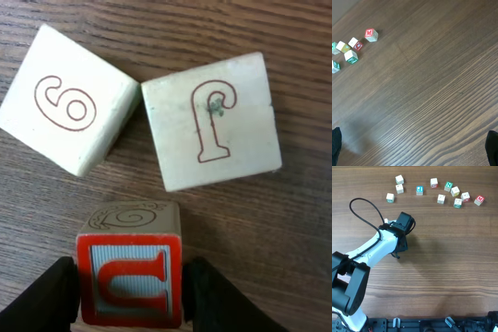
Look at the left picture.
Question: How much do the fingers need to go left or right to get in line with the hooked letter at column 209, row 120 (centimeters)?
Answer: right 2.0 centimeters

